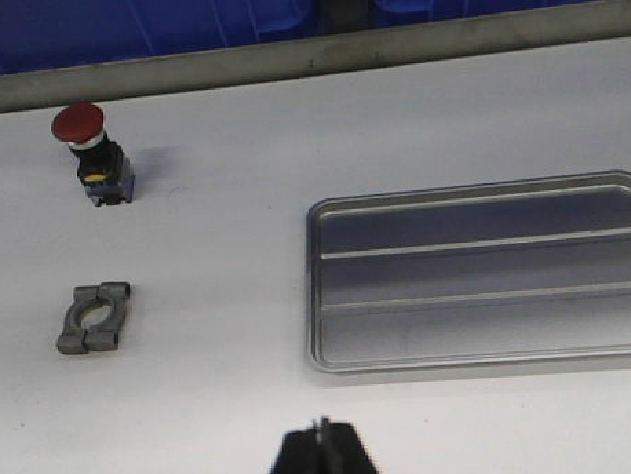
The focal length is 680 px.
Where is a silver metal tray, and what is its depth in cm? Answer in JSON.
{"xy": [553, 268], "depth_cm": 44.5}
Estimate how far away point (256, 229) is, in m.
0.503
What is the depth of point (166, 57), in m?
0.585
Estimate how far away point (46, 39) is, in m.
0.576
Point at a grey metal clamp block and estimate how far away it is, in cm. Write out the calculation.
Pixel: (99, 336)
Edges: (84, 353), (103, 283)
Size in the image = √((103 − 84)² + (353 − 283)²) = 73 px
Physical size ≈ 5.2 cm
Depth = focal length × physical size / size in the image = 680 × 5.2 / 73 = 48.4 cm
